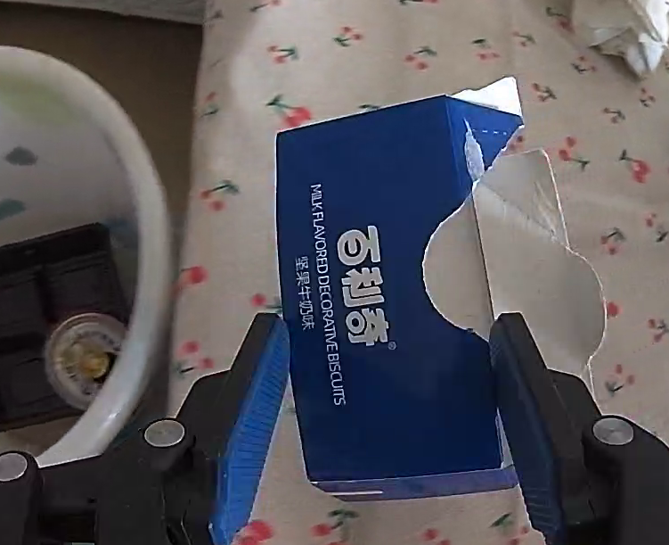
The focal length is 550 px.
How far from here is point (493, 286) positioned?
11.5cm

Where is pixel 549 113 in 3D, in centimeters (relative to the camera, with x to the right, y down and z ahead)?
(9.7, -7.0, 22.6)

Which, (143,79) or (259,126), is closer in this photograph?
(259,126)

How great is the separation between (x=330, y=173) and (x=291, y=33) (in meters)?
0.12

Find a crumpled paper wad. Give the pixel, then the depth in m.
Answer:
[614,1], 0.217 m

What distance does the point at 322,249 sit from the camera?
125 millimetres

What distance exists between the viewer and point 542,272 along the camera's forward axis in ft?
0.39

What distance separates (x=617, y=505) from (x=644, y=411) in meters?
0.16

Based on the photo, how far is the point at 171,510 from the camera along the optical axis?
0.07 meters

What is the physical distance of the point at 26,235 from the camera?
334 millimetres

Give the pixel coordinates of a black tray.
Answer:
[40,323]

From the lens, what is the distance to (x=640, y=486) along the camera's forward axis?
0.208 ft

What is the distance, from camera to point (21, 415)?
12.00 inches

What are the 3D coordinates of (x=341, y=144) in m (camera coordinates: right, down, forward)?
(0.002, -0.030, 0.128)

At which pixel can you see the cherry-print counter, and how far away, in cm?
(409, 14), 23.1 cm

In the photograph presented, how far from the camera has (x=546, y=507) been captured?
0.239 feet

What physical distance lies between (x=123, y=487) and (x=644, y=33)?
273 mm

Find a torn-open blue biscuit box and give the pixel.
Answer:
(387, 292)

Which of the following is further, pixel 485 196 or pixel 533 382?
pixel 485 196

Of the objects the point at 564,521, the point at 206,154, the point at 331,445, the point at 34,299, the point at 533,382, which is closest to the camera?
the point at 564,521

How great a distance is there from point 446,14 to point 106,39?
1.453ft
